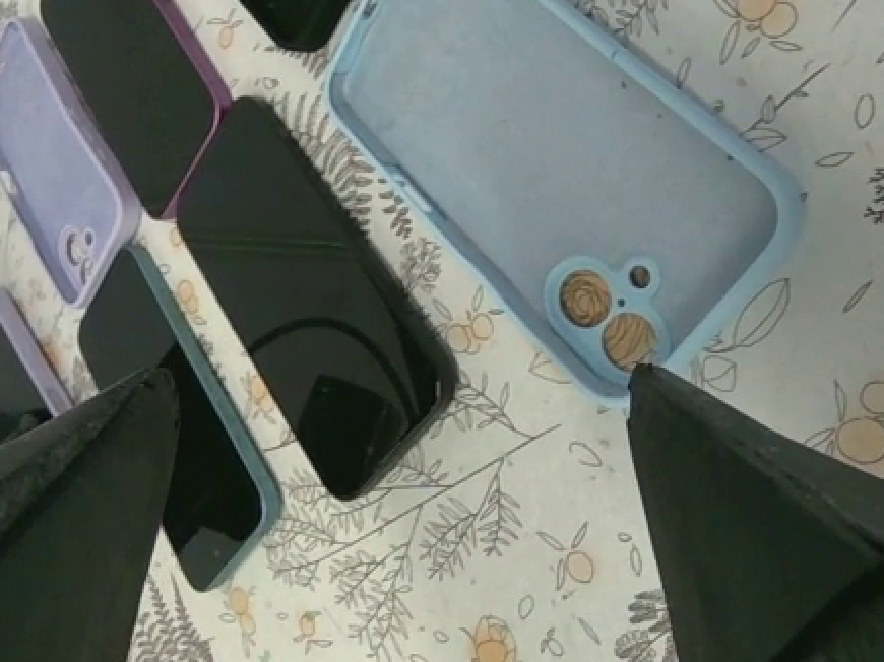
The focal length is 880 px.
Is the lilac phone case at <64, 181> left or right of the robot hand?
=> Left, as far as I can tell.
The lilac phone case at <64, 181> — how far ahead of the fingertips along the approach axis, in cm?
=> About 23.3 cm, forward only.
